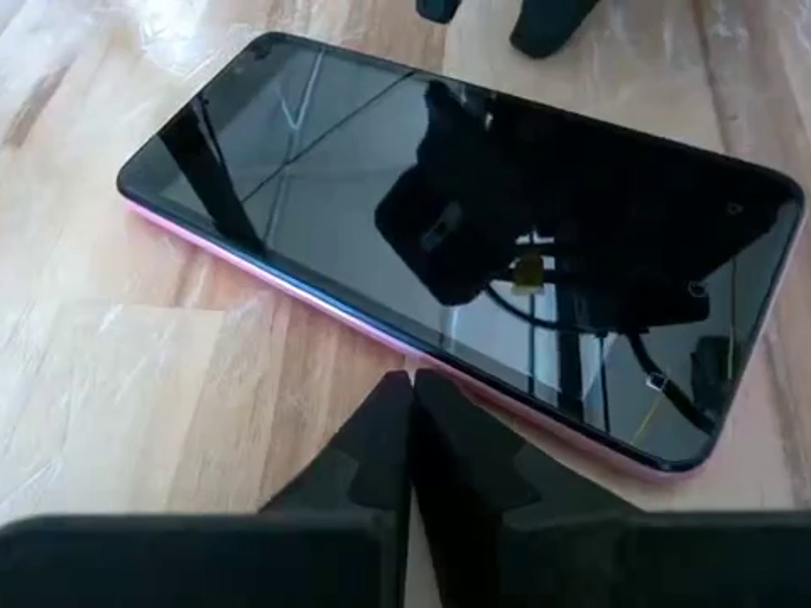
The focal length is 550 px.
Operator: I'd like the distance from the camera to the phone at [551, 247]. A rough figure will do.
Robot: 12 centimetres
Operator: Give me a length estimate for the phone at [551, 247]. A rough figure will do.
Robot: 15 centimetres
